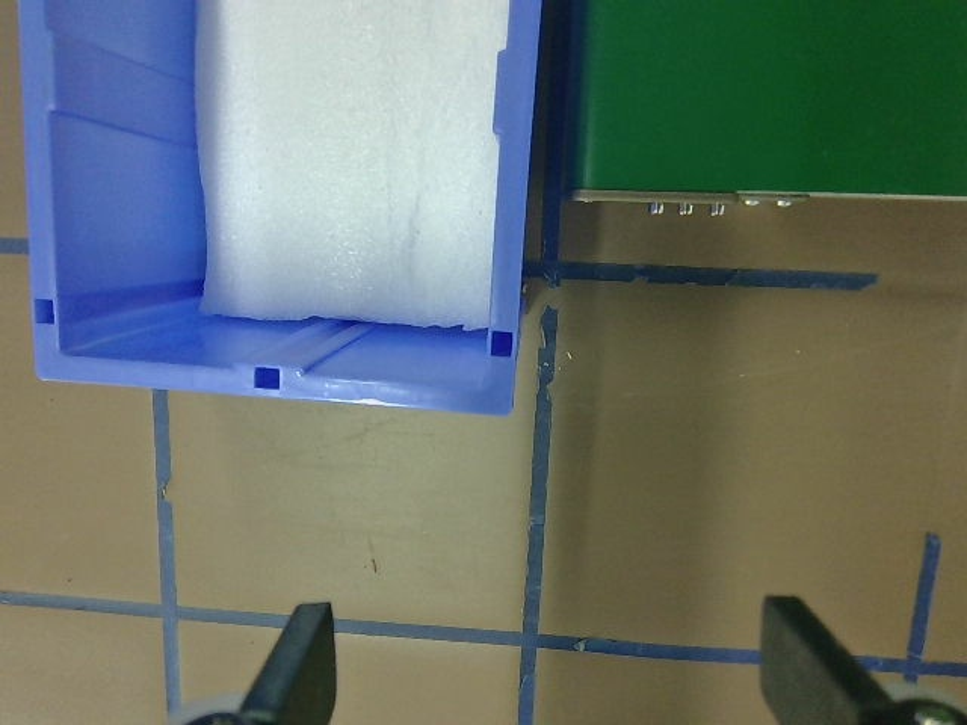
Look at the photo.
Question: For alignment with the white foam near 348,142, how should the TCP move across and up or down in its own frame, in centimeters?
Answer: Left: 8.9 cm, then up: 15.5 cm

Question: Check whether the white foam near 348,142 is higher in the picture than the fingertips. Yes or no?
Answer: Yes

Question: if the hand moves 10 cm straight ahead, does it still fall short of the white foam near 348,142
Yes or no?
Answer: Yes

